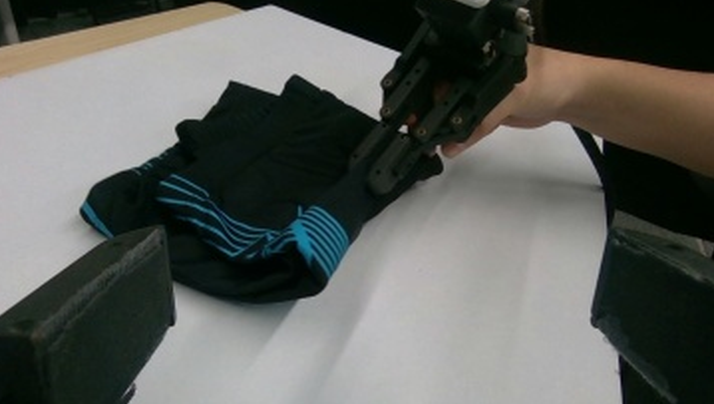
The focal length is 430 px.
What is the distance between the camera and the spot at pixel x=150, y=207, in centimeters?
I'd say 25.9 cm.
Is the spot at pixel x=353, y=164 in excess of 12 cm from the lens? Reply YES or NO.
YES
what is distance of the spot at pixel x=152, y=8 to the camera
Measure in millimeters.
It's 2175 mm away.
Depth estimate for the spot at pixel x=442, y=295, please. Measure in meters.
Roughly 0.277 m.
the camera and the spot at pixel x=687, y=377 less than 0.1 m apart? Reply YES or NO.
YES
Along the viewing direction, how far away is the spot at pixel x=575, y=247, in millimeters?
Looks like 352 mm.
